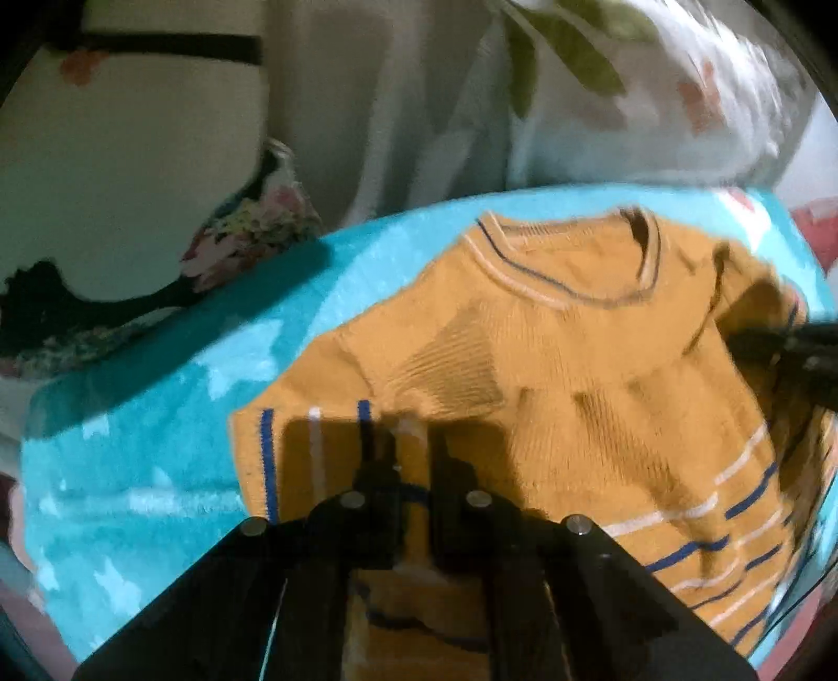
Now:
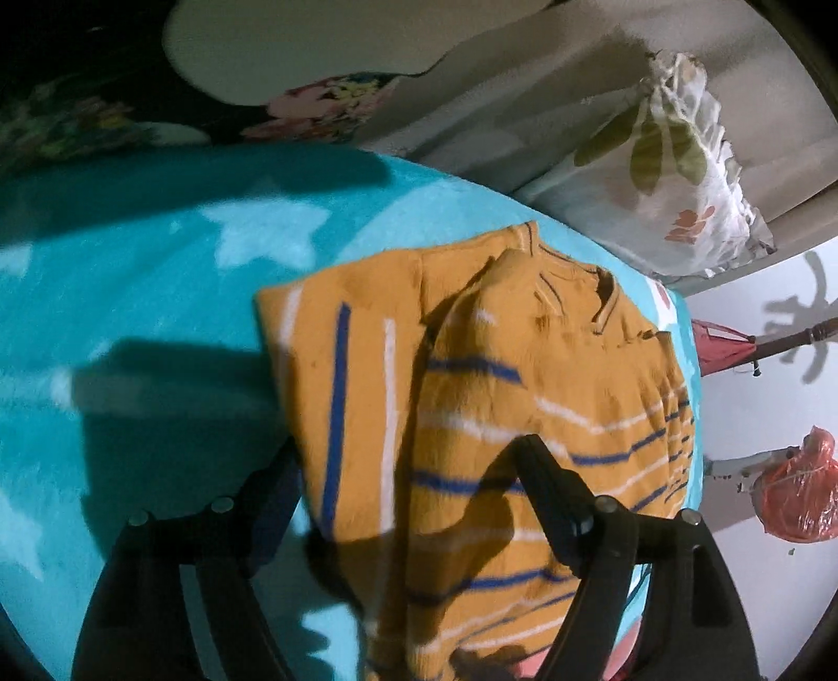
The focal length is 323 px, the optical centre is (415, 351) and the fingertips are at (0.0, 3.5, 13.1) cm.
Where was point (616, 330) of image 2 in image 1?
[676, 273]
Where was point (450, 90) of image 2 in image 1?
[354, 136]
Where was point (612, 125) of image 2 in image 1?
[514, 51]
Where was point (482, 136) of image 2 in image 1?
[438, 148]
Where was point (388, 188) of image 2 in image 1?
[328, 271]
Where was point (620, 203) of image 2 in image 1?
[607, 125]
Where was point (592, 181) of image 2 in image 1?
[558, 122]
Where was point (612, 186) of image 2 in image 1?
[581, 113]
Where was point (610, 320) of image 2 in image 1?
[663, 266]
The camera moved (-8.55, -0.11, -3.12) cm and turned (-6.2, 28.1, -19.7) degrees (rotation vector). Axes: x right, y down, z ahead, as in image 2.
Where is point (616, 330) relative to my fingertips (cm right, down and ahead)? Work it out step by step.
Same point in image 1: (676, 273)
Lens distortion: too large to triangulate
Depth by eye: about 24.4 cm
Right of the camera: about 17.7 cm
Down from the camera: about -1.8 cm
From the fingertips = (right, down, depth) - fingertips = (17.7, -1.8, 24.4) - (0.0, 3.5, 13.1) = (17.7, -5.3, 11.3) cm
Between the fingers? no
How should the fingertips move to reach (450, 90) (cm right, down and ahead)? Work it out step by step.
Same point in image 1: (354, 136)
Lens distortion: large, but it has little effect on this depth
Corrected for the turn = (354, 136) rotated by (6.2, -28.1, 19.7) degrees = (262, -9)
Disparity in x = 262 - 450 = -188 px
Pixels from centre = 262 - 415 = -153 px
Depth = (focal length * move right - pixels from centre * move ahead) / disparity = (323 * (-8.55) - (-153) * (-3.12)) / (-188) = (-2761.65 - 477.36) / (-188) = -3239.01 / (-188) = 17.2 cm
Right of the camera: about 2.4 cm
Down from the camera: about -18.4 cm
From the fingertips = (right, down, depth) - fingertips = (2.4, -18.4, 17.2) - (0.0, 3.5, 13.1) = (2.4, -21.9, 4.1) cm
Between the fingers? no
